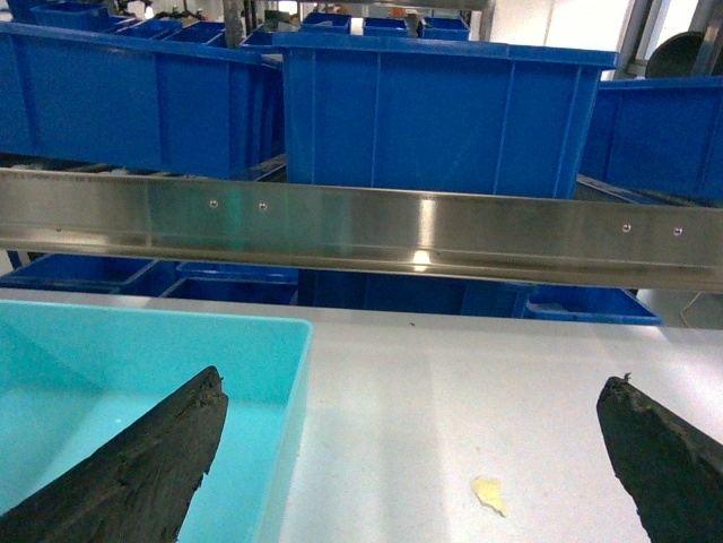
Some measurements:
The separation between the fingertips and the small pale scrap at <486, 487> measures 32.8 centimeters.
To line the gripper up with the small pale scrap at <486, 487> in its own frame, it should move 8.6 centimeters right and 26.9 centimeters down.
